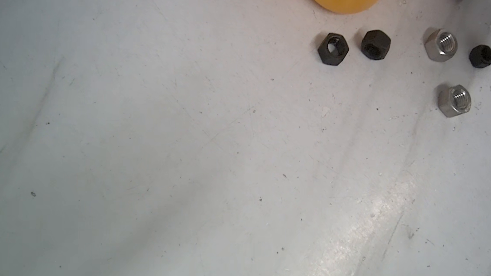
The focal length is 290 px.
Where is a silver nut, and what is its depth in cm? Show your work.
Location: (441, 43)
Edges: (429, 57), (452, 34)
Span in pixels = √((452 - 429)² + (57 - 34)²) = 33 px
True span ≈ 2.9 cm
Distance = focal length × true span / span in pixels = 290 × 2.9 / 33 = 25.5 cm
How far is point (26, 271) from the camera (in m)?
0.170
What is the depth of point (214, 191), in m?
0.202
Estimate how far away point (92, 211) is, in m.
0.182
